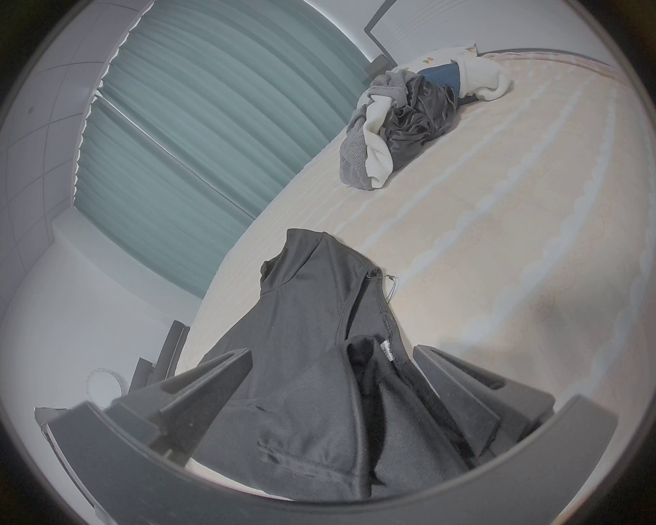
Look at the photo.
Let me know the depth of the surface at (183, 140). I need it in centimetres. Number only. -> 109.7
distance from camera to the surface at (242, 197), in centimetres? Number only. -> 153.9
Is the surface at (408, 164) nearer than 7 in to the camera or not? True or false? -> False.
